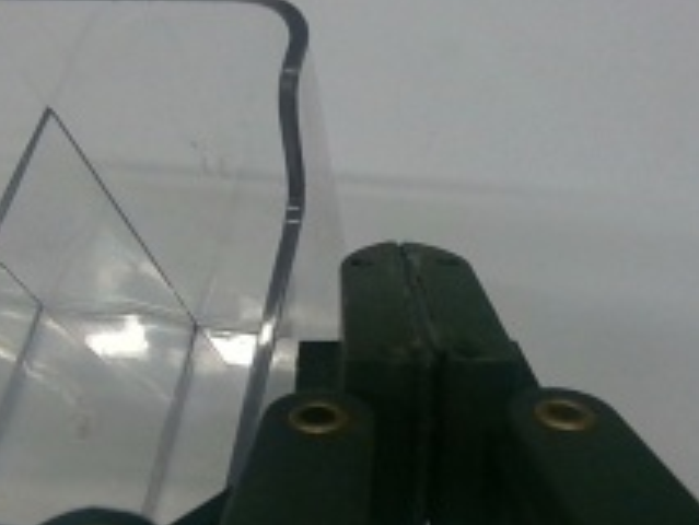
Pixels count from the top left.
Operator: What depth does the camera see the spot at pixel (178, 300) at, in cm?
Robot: 18.1
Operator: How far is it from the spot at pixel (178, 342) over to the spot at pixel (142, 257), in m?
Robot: 0.028
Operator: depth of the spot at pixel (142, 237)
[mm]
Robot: 191
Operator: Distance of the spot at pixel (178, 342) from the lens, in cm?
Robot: 17.5
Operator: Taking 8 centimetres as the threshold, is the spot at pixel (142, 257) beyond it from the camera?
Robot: Yep.
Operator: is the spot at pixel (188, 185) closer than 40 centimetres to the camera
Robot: Yep.
